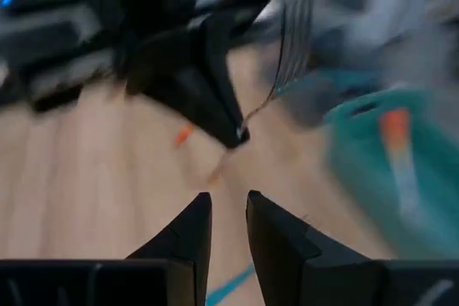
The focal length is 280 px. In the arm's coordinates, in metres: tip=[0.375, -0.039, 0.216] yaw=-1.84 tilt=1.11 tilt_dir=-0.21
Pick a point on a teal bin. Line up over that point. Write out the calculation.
Teal bin: pixel (446, 185)
Going straight down, the gripper lands: below the picture
Offset right in the picture ≈ 0.268 m
Offset up in the picture ≈ 0.145 m
Picture right, in the arm's axes = (cos(yaw), sin(yaw)) = (cos(-1.84), sin(-1.84)) = (-0.266, -0.964)
Picture up, in the arm's axes = (-sin(yaw), cos(yaw)) = (0.964, -0.266)
Move = offset right * picture right + offset up * picture up = 0.268 * (-0.266, -0.964) + 0.145 * (0.964, -0.266) = (0.068, -0.297) m
New position = tip + move = (0.375, -0.039) + (0.068, -0.297) = (0.443, -0.336) m
Distance to move = sqrt(0.068^2 + (-0.297)^2) = 0.305 m
Lined up already (within 0.02 m)? 0.305 >= 0.02, so no
